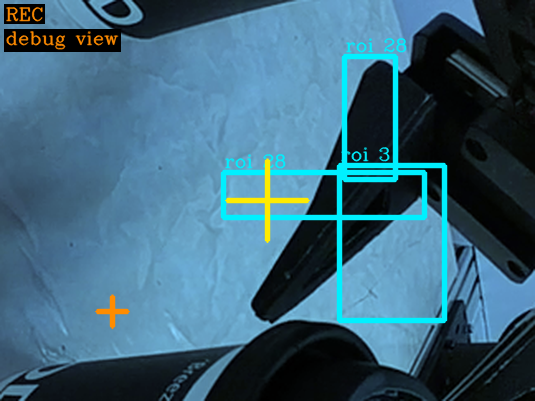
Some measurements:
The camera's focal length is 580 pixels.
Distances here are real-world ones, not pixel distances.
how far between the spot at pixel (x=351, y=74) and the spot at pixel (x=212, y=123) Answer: ~19.0 cm
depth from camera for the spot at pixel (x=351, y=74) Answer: ~44.0 cm
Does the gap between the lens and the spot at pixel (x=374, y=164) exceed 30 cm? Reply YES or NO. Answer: NO
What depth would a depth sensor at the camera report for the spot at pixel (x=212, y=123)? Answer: ~28.4 cm
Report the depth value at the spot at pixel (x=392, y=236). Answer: ~46.8 cm
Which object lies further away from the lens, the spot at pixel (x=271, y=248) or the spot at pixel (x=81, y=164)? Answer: The spot at pixel (x=271, y=248)
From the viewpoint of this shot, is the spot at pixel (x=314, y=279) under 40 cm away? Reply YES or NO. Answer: YES
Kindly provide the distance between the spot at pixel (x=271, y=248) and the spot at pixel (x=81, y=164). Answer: ~13.1 cm
